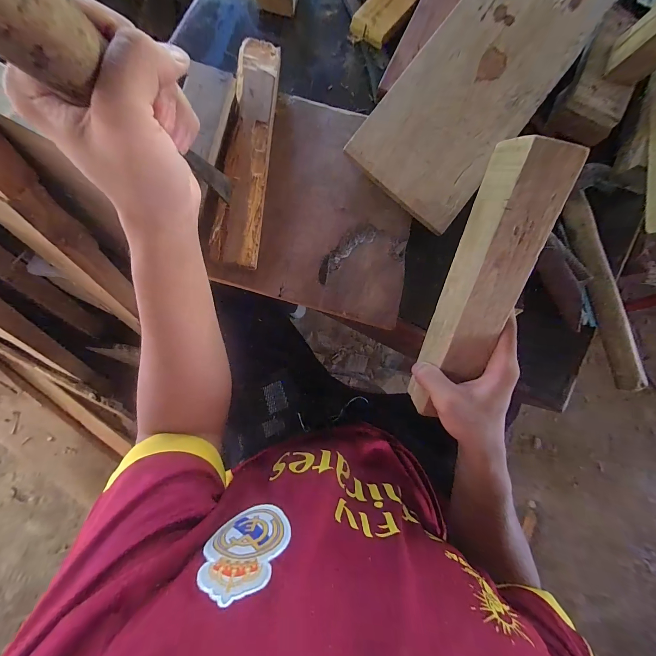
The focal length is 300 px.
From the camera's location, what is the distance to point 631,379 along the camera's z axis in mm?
367

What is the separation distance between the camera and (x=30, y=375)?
882 mm

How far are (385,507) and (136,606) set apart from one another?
199 mm

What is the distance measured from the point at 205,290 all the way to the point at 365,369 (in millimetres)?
850

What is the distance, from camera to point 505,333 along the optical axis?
0.27 m

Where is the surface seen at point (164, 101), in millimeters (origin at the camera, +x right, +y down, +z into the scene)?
(-84, -116, 156)

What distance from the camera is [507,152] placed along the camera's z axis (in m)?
0.23

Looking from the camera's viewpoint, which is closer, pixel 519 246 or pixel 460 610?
pixel 460 610

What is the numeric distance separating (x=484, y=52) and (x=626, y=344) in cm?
36.8

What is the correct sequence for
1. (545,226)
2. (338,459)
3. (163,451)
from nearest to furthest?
(545,226)
(163,451)
(338,459)

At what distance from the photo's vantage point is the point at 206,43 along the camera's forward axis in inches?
14.04

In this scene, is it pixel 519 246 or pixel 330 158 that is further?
pixel 330 158

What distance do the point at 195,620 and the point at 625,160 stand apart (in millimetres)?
607

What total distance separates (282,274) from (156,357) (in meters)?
0.15

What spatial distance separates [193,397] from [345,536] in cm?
17.9

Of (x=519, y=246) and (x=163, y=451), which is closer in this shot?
(x=519, y=246)

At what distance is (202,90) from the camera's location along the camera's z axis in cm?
28.5

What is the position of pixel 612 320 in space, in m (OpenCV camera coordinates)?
(0.345, -0.009, 0.369)

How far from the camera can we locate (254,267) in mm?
312

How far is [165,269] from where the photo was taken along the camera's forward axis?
20.5 centimetres

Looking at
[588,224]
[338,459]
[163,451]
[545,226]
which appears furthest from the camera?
[588,224]

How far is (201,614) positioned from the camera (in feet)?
0.53

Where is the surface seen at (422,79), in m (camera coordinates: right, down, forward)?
(0.101, -0.265, 0.324)
